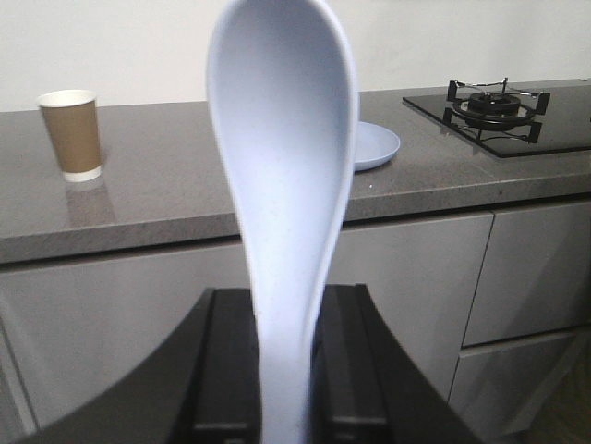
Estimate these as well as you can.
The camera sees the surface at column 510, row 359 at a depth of 99.8 cm.
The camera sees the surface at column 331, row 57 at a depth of 10.5 cm.
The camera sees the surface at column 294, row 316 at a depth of 10.5 cm.
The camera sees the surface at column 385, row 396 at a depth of 7.7 cm.
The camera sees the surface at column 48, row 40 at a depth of 104.9 cm.
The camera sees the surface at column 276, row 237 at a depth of 11.5 cm.
